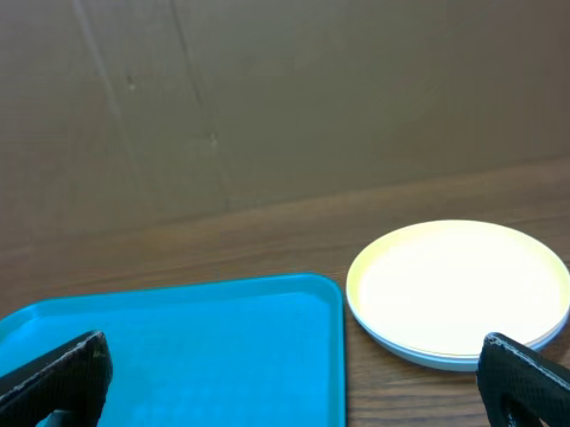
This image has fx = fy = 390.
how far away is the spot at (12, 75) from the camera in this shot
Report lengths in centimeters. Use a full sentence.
The camera's distance to the spot at (12, 75) comes out to 60.3 centimetres.

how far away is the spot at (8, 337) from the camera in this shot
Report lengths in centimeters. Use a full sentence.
The camera's distance to the spot at (8, 337) comes out to 45.1 centimetres.

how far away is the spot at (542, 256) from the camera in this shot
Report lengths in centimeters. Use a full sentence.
The camera's distance to the spot at (542, 256) comes out to 34.0 centimetres.

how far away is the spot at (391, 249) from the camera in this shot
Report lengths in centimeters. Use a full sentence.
The camera's distance to the spot at (391, 249) comes out to 41.4 centimetres.

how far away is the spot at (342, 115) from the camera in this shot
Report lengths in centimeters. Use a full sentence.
The camera's distance to the spot at (342, 115) comes out to 57.4 centimetres.

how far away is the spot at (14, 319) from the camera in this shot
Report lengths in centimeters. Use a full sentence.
The camera's distance to the spot at (14, 319) comes out to 46.4 centimetres.

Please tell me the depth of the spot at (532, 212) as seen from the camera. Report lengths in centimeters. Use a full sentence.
From the lens, the spot at (532, 212) is about 44.4 centimetres away.

